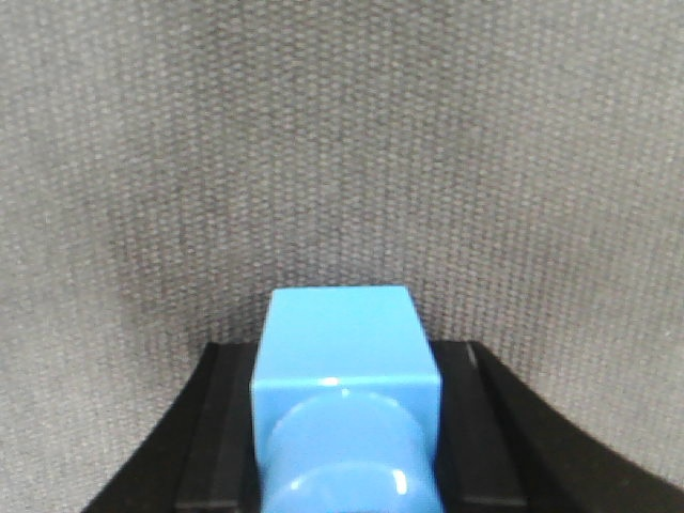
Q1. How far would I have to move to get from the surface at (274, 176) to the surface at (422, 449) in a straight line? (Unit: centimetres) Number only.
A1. 6

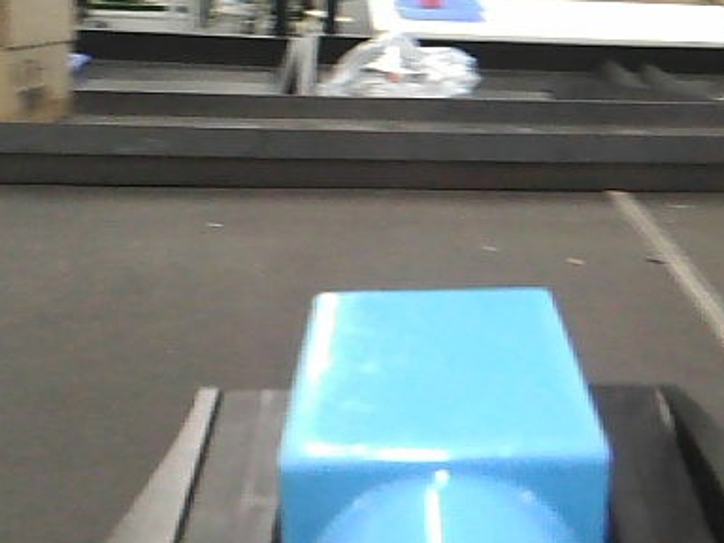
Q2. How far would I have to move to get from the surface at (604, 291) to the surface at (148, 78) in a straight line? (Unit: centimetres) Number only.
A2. 118

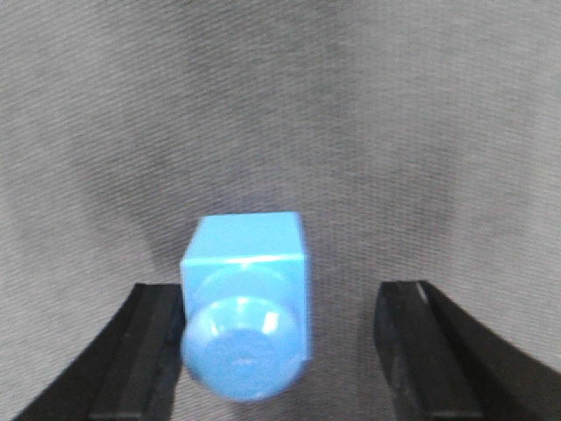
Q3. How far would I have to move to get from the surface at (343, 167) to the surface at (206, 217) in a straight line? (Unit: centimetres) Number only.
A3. 5

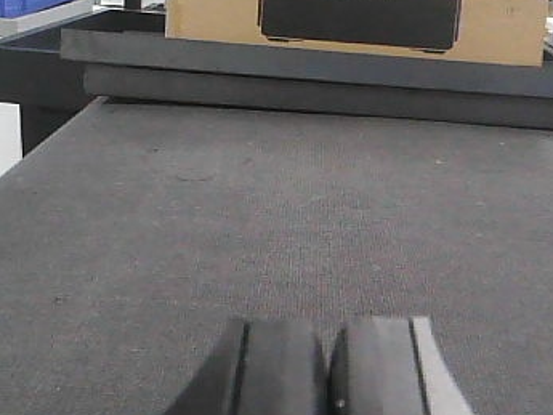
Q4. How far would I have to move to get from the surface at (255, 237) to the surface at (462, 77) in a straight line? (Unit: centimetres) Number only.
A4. 42

